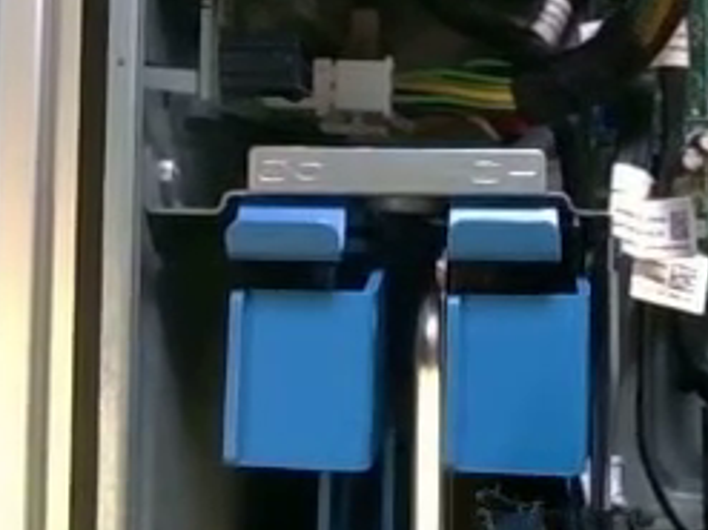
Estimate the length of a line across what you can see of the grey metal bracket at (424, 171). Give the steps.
Physical span ≈ 4.5 cm
Opposite edges: (247, 171), (548, 171)
Span in the image = 548 - 247 = 301 px
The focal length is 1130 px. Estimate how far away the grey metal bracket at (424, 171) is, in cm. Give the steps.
Distance = focal length * physical span / span in the image = 1130 * 4.5 / 301 = 16.9 cm
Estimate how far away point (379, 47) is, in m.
0.30
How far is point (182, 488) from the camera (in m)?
0.18
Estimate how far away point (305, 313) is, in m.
0.17
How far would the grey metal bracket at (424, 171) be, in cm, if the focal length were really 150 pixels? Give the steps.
Distance = focal length * physical span / span in the image = 150 * 4.5 / 301 = 2.2 cm
